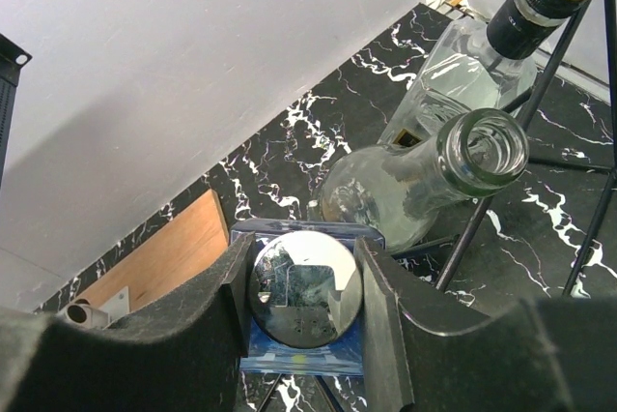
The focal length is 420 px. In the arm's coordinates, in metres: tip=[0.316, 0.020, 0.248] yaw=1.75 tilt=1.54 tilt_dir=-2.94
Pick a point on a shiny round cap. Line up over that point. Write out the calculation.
Shiny round cap: pixel (305, 293)
Going straight down, the gripper lands at: (291, 241)
Offset right in the image ≈ 0.013 m
Offset up in the image ≈ -0.028 m
Image right, in the arm's axes = (cos(yaw), sin(yaw)) = (cos(1.75), sin(1.75)) = (-0.178, 0.984)
Image up, in the arm's axes = (-sin(yaw), cos(yaw)) = (-0.984, -0.178)
Move = offset right × image right + offset up × image up = 0.013 × (-0.178, 0.984) + (-0.028) × (-0.984, -0.178) = (0.025, 0.018) m
Target = tip + move = (0.316, 0.020) + (0.025, 0.018) = (0.341, 0.038) m
Length of the move = √(0.025² + 0.018²) = 0.031 m
Lined up to begin with (within 0.02 m)? 0.031 ≥ 0.02, so no
